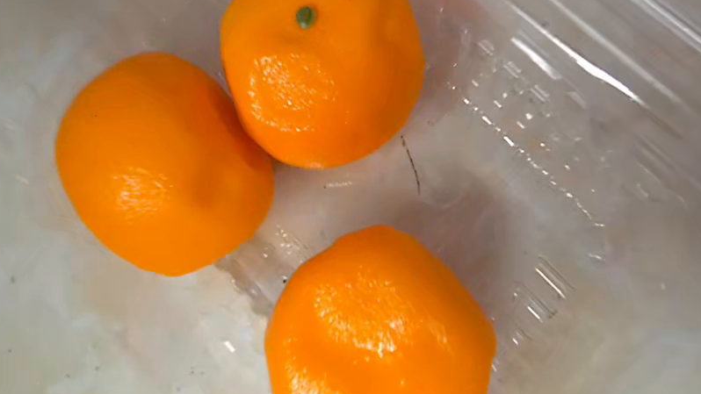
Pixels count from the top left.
Q: in the photo, does the small round bright-orange fruit seen at column 168, row 183 have to go down or up to get to the orange seen at column 379, row 340?
A: down
Q: Moving the small round bright-orange fruit seen at column 168, row 183 toward the orange seen at column 379, row 340: is that a move to the left or to the right in this view?
A: right
Q: Estimate the width of the small round bright-orange fruit seen at column 168, row 183: is it below 9 centimeters? (yes/no)
A: yes
